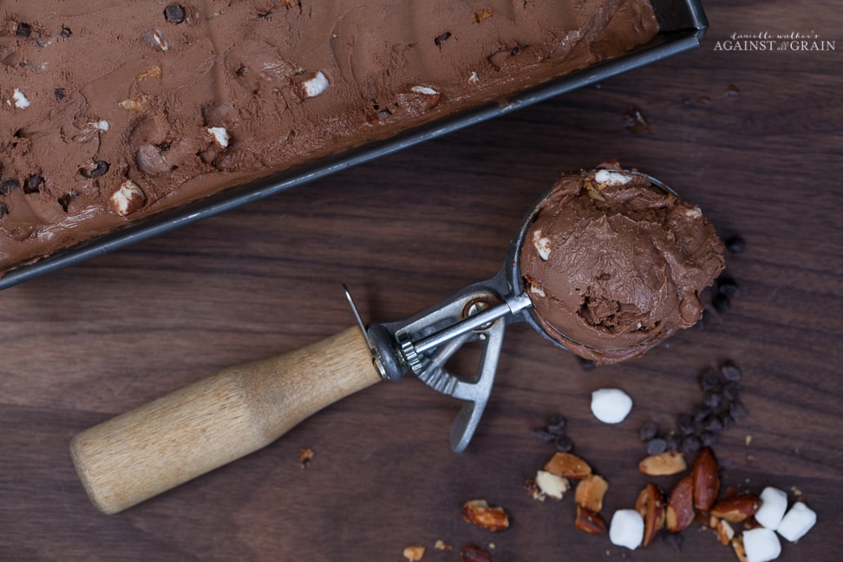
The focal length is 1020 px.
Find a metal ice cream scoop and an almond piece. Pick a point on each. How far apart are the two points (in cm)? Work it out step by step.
Metal ice cream scoop: pixel (304, 391), depth ~ 32.0 cm
Almond piece: pixel (650, 512), depth ~ 34.0 cm
Gap across the image ~ 12.1 cm
Depth gap = 34.0 - 32.0 = 2.0 cm
Total distance = sqrt(gap across the image**2 + depth gap**2) = sqrt(12.1**2 + 2.0**2) = 12.3 cm
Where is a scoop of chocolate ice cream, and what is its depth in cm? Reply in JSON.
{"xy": [616, 263], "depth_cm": 29.7}
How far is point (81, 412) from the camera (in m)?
0.34
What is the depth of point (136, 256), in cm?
33.9
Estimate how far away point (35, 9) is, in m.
0.31
